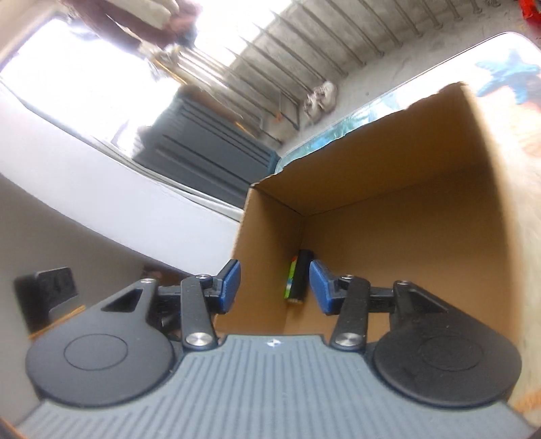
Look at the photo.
- farther from camera (the spot at (133,192) vs the spot at (442,216)): The spot at (133,192).
- the spot at (144,85) vs the spot at (287,324) nearer camera: The spot at (287,324).
- the spot at (225,68) camera distance: 174 centimetres.
